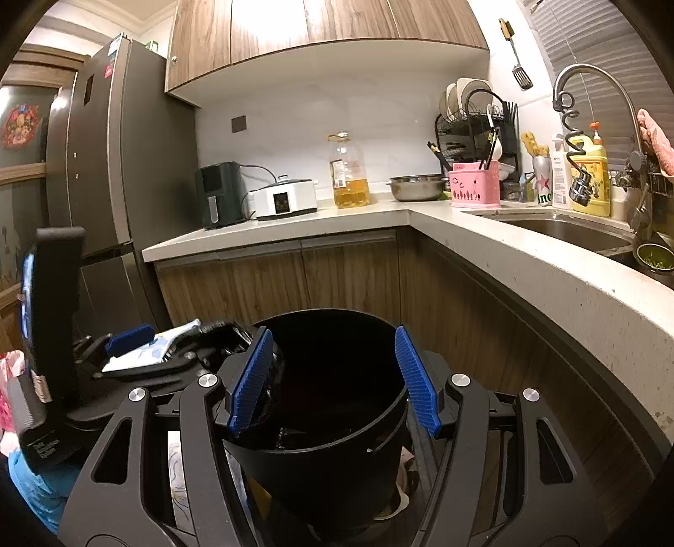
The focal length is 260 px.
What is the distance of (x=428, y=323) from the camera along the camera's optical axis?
0.715m

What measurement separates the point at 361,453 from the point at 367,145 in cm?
128.5

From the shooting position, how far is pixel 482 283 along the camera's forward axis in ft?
1.154

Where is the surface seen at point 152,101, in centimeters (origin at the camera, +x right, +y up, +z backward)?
(-81.7, 74.9, -74.7)

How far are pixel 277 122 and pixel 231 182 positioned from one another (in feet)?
1.357

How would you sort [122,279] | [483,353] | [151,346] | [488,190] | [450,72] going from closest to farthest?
1. [483,353]
2. [151,346]
3. [488,190]
4. [122,279]
5. [450,72]

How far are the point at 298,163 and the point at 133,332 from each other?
47.31 inches

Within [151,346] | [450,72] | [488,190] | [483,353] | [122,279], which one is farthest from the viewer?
[450,72]

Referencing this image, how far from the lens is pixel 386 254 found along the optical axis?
0.779 meters

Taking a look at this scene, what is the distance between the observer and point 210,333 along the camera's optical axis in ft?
0.505

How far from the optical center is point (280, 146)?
119.9 cm

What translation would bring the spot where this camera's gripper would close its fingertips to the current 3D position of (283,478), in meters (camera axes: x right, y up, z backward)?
(-0.041, -0.129, -0.019)

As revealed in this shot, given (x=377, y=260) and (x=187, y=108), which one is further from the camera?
(x=187, y=108)

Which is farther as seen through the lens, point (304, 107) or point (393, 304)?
point (304, 107)

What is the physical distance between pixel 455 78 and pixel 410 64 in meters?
0.300

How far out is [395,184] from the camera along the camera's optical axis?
106.7 cm

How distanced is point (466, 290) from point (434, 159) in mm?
1012

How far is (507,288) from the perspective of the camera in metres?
0.277

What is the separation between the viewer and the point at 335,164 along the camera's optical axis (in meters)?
1.020

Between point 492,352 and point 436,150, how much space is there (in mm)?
631

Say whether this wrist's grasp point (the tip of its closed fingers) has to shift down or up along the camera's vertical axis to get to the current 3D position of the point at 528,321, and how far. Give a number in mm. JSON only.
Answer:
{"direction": "down", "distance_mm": 25}

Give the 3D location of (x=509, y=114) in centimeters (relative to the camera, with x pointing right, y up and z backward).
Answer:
(71.9, 62.9, -72.0)

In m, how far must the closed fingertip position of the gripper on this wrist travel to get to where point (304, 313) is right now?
0.217

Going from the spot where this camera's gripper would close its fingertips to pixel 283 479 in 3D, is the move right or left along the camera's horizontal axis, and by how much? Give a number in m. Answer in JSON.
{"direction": "left", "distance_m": 0.041}

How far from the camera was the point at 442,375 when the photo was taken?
0.274ft

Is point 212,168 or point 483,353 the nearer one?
point 483,353

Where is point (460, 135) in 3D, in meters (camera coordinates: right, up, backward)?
(0.651, 0.683, -1.076)
